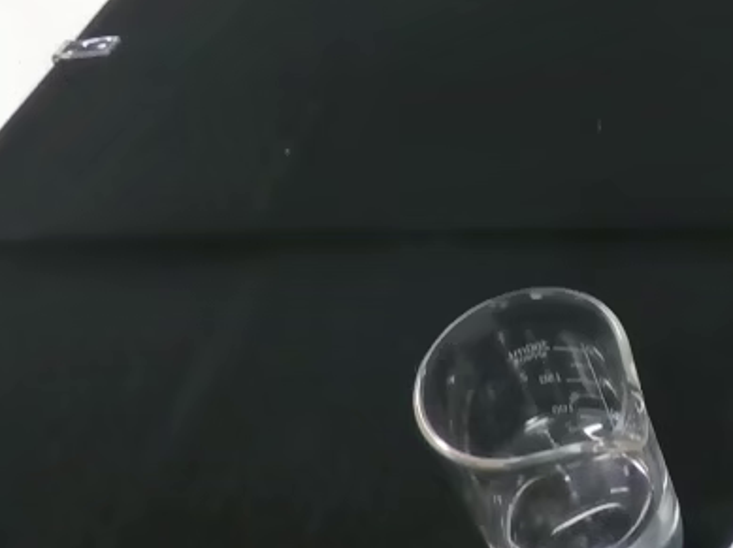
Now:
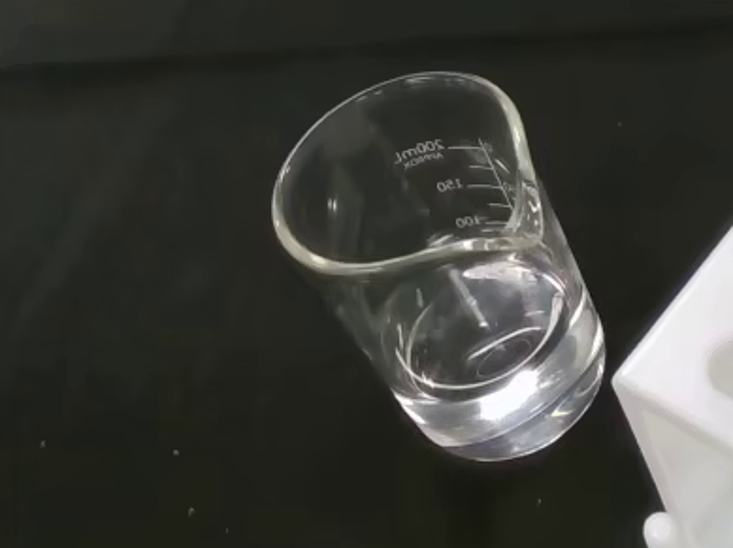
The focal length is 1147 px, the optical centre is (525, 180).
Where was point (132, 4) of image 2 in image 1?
[236, 180]
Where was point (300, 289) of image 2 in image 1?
[400, 457]
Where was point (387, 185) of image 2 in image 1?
[498, 378]
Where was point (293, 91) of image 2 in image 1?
[386, 269]
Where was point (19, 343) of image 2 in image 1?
[143, 498]
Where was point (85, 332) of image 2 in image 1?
[204, 490]
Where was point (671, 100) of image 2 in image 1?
[731, 295]
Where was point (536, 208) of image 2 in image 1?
[640, 410]
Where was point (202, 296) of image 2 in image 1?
[310, 460]
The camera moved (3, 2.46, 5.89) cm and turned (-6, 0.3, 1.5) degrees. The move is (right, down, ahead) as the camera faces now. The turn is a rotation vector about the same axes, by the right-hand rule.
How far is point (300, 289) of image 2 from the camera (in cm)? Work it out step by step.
Match in image 1: (400, 457)
Lens distortion: small
Without the rotation = (400, 457) rotated by (6, -0.3, -1.5) degrees = (402, 336)
Disparity in x = 402 - 300 = 102 px
Pixels from centre = 402 - 525 = -123 px
Depth = (focal length * move right - pixels from centre * move ahead) / disparity = (1147 * 3 - (-123) * 5.89) / 102 = (3441 - (-724.47)) / 102 = 4165.47 / 102 = 40.8 cm
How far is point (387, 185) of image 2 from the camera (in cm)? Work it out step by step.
Match in image 1: (498, 378)
Lens distortion: small
Without the rotation = (498, 378) rotated by (6, -0.3, -1.5) degrees = (496, 257)
Disparity in x = 496 - 387 = 109 px
Pixels from centre = 496 - 525 = -29 px
Depth = (focal length * move right - pixels from centre * move ahead) / disparity = (1147 * 3 - (-29) * 5.89) / 109 = (3441 - (-170.81)) / 109 = 3611.81 / 109 = 33.1 cm
